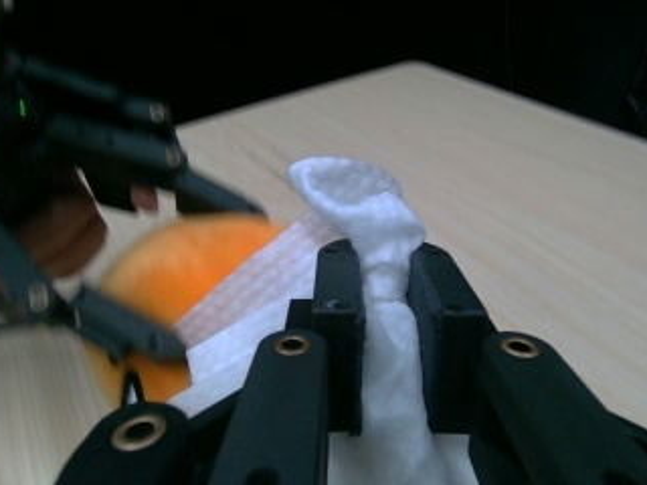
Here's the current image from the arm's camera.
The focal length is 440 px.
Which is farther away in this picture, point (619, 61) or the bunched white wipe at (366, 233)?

My answer is point (619, 61).

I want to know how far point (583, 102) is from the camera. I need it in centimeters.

Roughly 152.3 centimeters.

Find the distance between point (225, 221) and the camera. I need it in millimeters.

Point (225, 221) sits about 162 millimeters away.

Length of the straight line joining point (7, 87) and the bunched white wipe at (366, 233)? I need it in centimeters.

That's roughly 14.9 centimeters.

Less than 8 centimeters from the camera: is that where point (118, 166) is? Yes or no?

no

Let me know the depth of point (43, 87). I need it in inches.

Maybe 6.7 inches.

